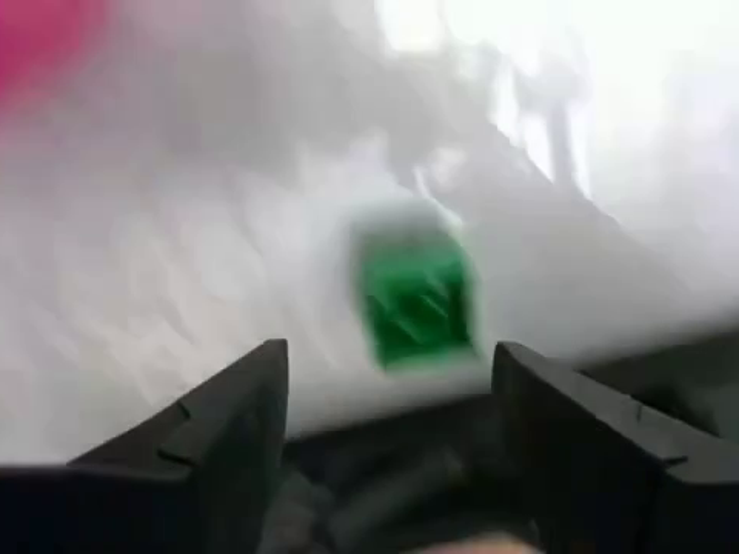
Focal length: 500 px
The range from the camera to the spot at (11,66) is 13.5 cm.
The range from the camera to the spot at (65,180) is 15.2 cm.
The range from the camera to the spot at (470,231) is 17.2 cm.
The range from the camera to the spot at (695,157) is 16.5 cm.
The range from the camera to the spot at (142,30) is 13.3 cm.
